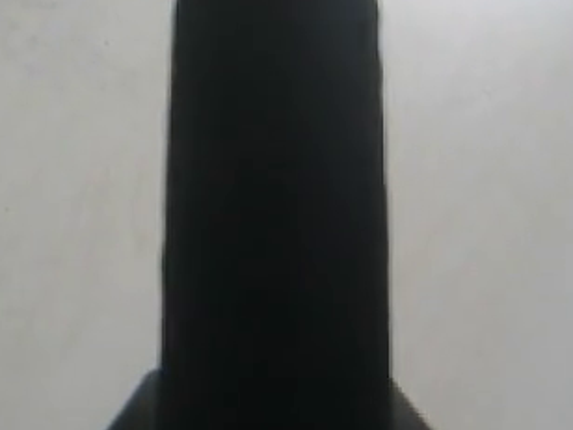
Is point [464, 311] at less than 20 cm from the camera? True or false? Answer: False.
Find the distance between point [309, 84] and the camera. Answer: About 7.5 cm.
Which is farther from the spot the photo was taken from, point [553, 147] or point [294, 101]? Answer: Point [553, 147].
distance point [464, 311] and point [294, 101] Answer: About 20.6 cm.
Farther one, point [205, 175] or point [544, 421]? Answer: Point [544, 421].
